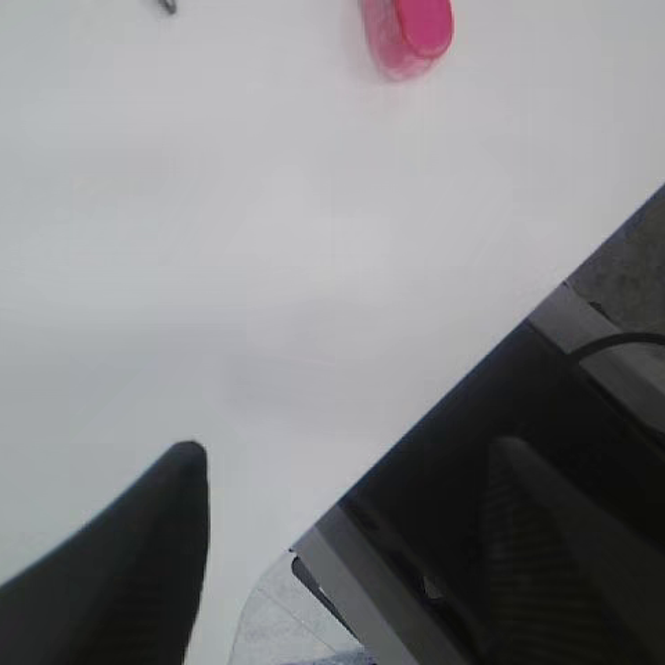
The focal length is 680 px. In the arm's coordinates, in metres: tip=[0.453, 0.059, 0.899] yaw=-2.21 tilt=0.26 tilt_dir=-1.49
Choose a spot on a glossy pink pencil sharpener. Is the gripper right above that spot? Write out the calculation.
Glossy pink pencil sharpener: pixel (408, 31)
Going straight down, the gripper lands at: (273, 322)
Offset right in the picture ≈ 0.040 m
Offset up in the picture ≈ 0.097 m
Picture right, in the arm's axes = (cos(yaw), sin(yaw)) = (cos(-2.21), sin(-2.21)) = (-0.597, -0.803)
Picture up, in the arm's axes = (-sin(yaw), cos(yaw)) = (0.803, -0.597)
Move = offset right * picture right + offset up * picture up = 0.040 * (-0.597, -0.803) + 0.097 * (0.803, -0.597) = (0.054, -0.090) m
New position = tip + move = (0.453, 0.059) + (0.054, -0.090) = (0.507, -0.031) m
Distance to move = sqrt(0.054^2 + (-0.090)^2) = 0.105 m
Lined up (within 0.02 m)? 0.105 >= 0.02, so no
